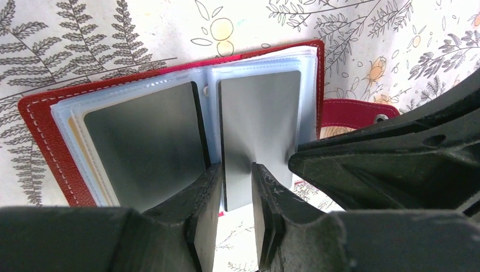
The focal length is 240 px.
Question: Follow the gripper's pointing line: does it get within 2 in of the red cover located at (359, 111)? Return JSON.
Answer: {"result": false}

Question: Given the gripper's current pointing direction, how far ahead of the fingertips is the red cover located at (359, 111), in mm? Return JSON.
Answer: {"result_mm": 41}

